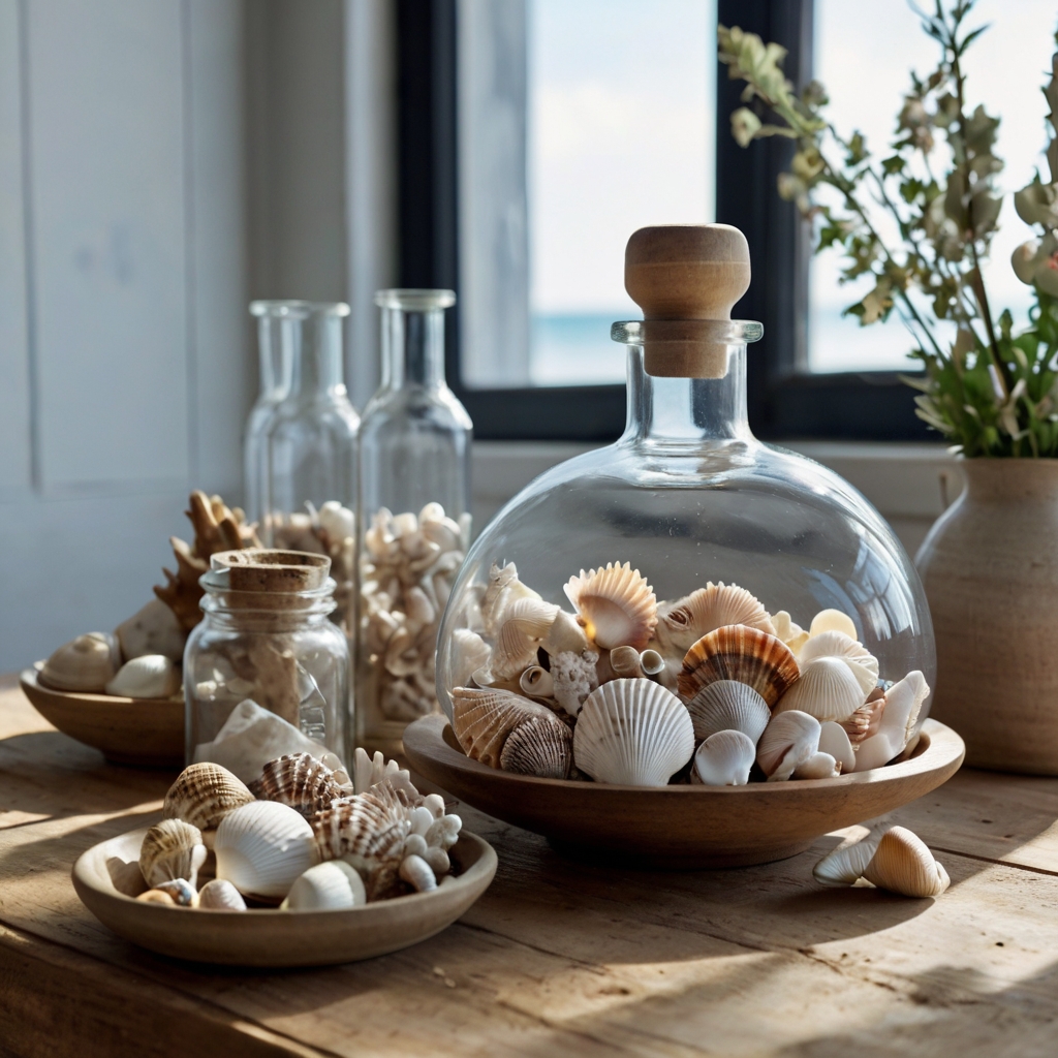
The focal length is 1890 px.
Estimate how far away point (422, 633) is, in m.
1.214
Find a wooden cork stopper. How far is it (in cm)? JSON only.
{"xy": [687, 292], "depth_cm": 95.7}
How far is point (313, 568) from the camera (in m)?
1.019
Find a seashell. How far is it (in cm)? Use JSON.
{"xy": [632, 734], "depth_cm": 87.2}
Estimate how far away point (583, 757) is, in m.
0.888
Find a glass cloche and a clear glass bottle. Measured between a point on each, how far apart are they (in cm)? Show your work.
Glass cloche: at (687, 581), depth ≈ 98.6 cm
Clear glass bottle: at (407, 516), depth ≈ 124.8 cm
Offset across the image ≈ 16.7 cm
Depth offset = 124.8 - 98.6 = 26.2 cm
Total distance = √(offset across the image² + depth offset²) = √(16.7² + 26.2²) = 31.1 cm
